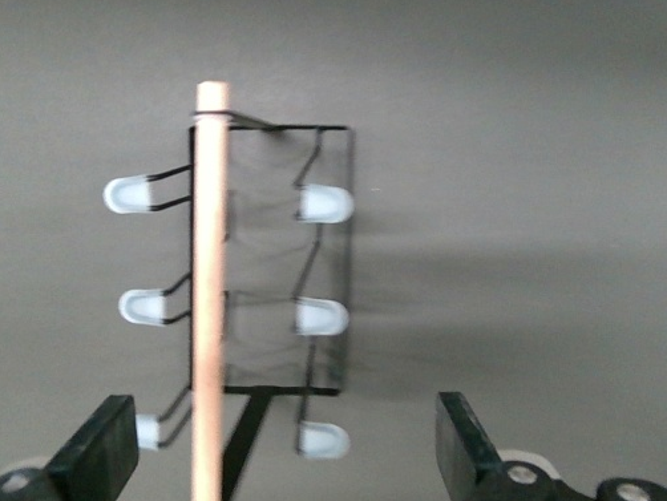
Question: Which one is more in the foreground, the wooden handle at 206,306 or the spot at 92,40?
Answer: wooden handle at 206,306

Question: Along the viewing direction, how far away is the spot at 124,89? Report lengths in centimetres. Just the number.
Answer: 42.0

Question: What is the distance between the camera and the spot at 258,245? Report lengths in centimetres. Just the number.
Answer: 43.5

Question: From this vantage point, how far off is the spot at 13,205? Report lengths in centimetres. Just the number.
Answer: 43.9

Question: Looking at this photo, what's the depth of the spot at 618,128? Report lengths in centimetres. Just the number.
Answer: 40.7

